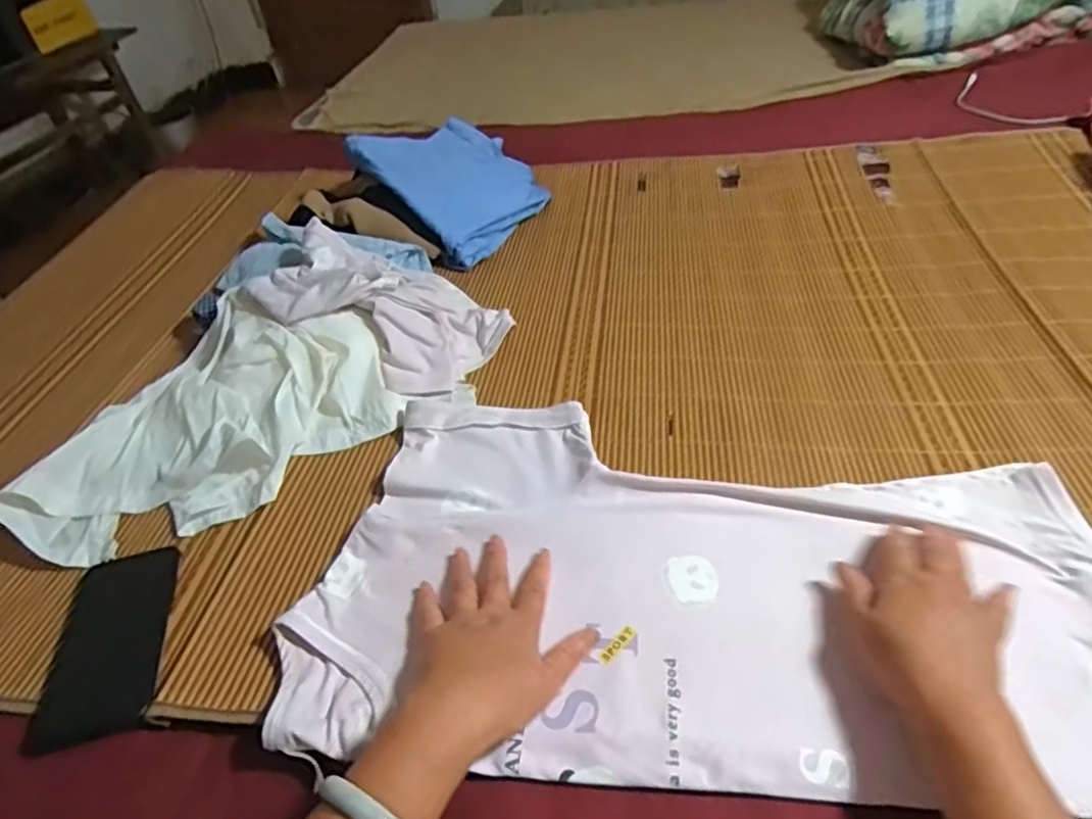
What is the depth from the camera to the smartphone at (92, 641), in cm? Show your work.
Opposite edges: (175, 548), (26, 754)
Real size across the line of sight ≈ 20.4 cm
Size in the image = √((175 − 26)² + (754 − 548)²) = 254 px
Focal length ≈ 660 px
Depth = focal length × real size ÷ size in the image = 660 × 20.4 ÷ 254 = 53.0 cm
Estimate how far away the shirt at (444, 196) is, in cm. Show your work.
Opposite edges: (350, 136), (474, 266)
Real size across the line of sight ≈ 29.0 cm
Size in the image = √((474 − 350)² + (266 − 136)²) = 180 px
Depth = focal length × real size ÷ size in the image = 660 × 29.0 ÷ 180 = 106.3 cm
